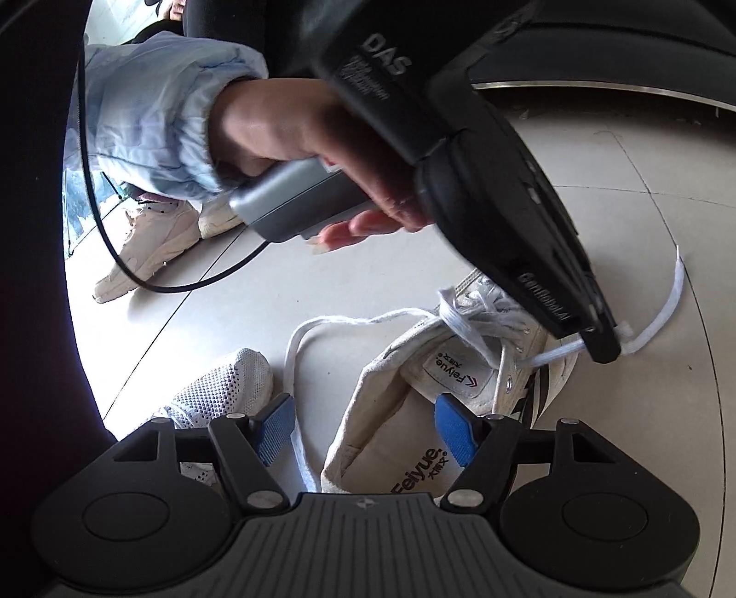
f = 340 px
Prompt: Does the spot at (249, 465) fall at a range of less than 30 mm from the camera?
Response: No

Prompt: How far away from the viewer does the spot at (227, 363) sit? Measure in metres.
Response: About 0.261 m from the camera.

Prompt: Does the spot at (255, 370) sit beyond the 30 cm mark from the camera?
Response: No

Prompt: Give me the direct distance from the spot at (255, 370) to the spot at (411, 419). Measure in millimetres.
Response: Best guess: 129 mm.

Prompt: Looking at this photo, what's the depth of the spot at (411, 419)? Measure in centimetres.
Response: Close to 20.7 cm.

